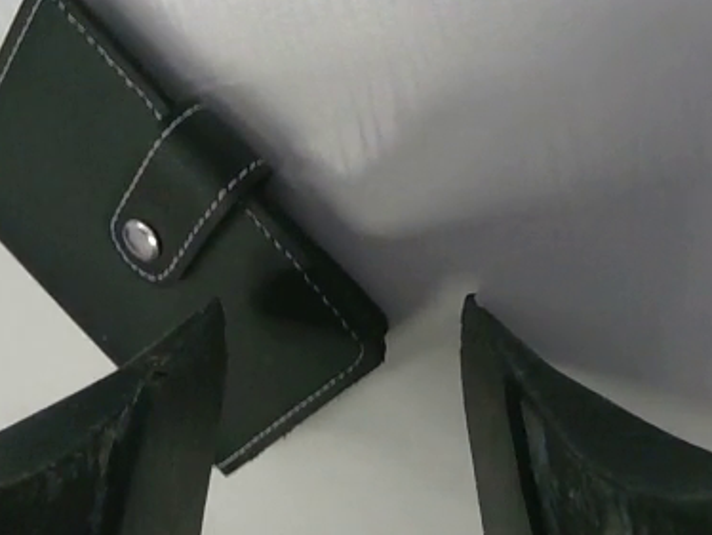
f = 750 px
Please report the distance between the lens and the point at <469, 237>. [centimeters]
About 13.8 cm.

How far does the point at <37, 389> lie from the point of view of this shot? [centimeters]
About 25.5 cm.

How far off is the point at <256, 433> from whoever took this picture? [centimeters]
About 17.7 cm.

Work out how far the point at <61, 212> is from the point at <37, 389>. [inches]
About 4.2 in.

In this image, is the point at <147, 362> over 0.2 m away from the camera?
No.

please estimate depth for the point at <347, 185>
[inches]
About 5.8 in.

